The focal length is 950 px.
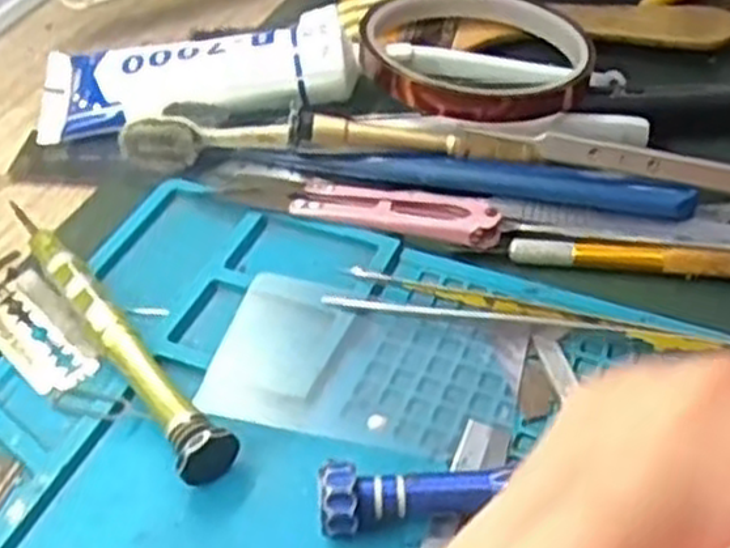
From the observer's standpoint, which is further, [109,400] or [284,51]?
[284,51]

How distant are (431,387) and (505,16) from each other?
17.9 cm

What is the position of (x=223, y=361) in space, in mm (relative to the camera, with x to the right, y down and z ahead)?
(-40, 25, 277)

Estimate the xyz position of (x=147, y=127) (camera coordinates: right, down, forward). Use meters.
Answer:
(-0.073, -0.050, 0.332)

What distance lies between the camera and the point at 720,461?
0.357ft

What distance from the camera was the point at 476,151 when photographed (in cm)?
32.7

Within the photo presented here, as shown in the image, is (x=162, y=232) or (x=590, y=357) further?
(x=162, y=232)

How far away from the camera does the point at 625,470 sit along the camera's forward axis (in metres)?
0.112

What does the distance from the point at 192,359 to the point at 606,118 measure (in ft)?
0.548

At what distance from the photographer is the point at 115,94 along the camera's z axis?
1.168 ft

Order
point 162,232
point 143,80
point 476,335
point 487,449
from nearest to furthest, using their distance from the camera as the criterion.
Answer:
point 487,449
point 476,335
point 162,232
point 143,80

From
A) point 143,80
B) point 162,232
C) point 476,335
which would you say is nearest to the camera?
point 476,335

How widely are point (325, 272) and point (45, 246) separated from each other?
0.085m

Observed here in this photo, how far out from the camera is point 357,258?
1.012 feet

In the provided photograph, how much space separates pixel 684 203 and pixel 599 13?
115mm

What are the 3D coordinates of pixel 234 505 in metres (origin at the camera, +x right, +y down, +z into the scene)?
(-0.033, 0.059, 0.247)

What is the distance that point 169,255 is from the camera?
1.042ft

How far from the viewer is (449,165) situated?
1.076ft

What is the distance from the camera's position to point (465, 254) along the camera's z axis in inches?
12.04

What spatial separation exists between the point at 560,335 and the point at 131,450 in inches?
4.89

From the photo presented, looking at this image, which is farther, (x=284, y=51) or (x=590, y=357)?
(x=284, y=51)

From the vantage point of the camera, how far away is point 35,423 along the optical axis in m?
0.268
